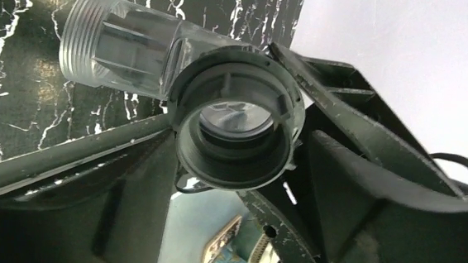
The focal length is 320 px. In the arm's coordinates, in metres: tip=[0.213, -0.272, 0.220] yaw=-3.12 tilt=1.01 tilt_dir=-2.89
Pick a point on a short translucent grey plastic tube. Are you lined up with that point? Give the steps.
Short translucent grey plastic tube: pixel (123, 45)
Where the gripper would land if lowered vertically: (152, 88)
Offset right in the picture ≈ -0.001 m
Offset up in the picture ≈ 0.021 m
Picture right, in the arm's axes = (cos(yaw), sin(yaw)) = (cos(-3.12), sin(-3.12)) = (-1.000, -0.022)
Picture up, in the arm's axes = (-sin(yaw), cos(yaw)) = (0.022, -1.000)
Move = offset right × picture right + offset up × picture up = -0.001 × (-1.000, -0.022) + 0.021 × (0.022, -1.000) = (0.001, -0.021) m
New position = tip + move = (0.213, -0.272) + (0.001, -0.021) = (0.214, -0.293) m
Length of the move = √(0.001² + (-0.021)²) = 0.021 m
Lined up (within 0.02 m)? 0.021 ≥ 0.02, so no
